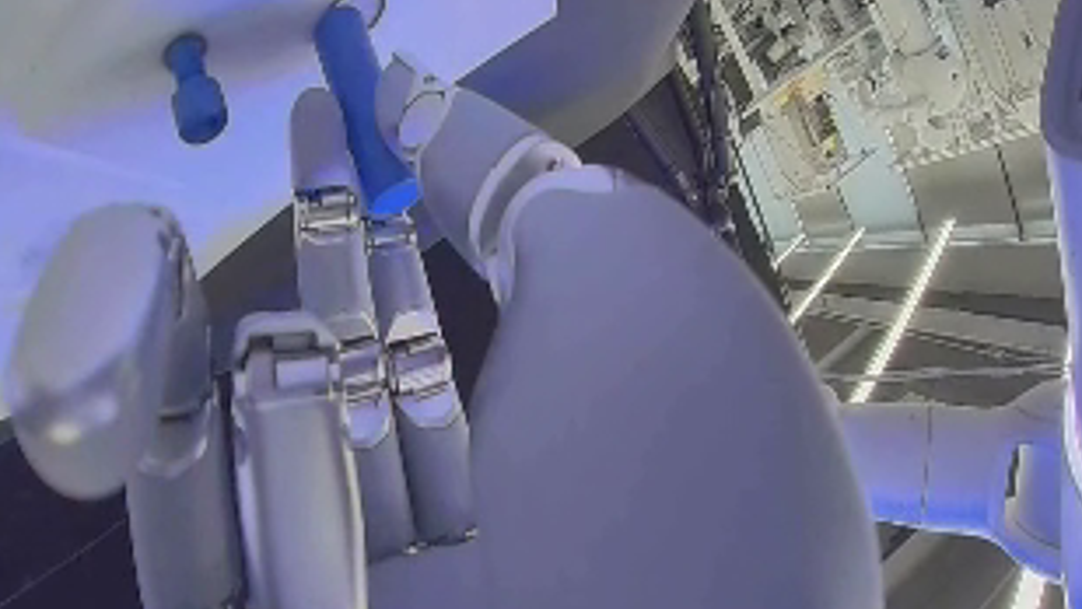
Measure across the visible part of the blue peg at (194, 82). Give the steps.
True span ≈ 2.5 cm
Edge pixels: (185, 32), (206, 143)
Span in the image = √((206 - 185)² + (143 - 32)²) = 113 px
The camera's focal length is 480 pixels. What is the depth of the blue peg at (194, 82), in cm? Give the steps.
Depth = focal length × true span / span in the image = 480 × 2.5 / 113 = 10.6 cm
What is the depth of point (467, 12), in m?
0.187
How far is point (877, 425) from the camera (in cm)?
34.7
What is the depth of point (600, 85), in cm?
43.2
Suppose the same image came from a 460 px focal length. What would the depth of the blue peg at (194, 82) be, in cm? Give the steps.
Depth = focal length × true span / span in the image = 460 × 2.5 / 113 = 10.2 cm
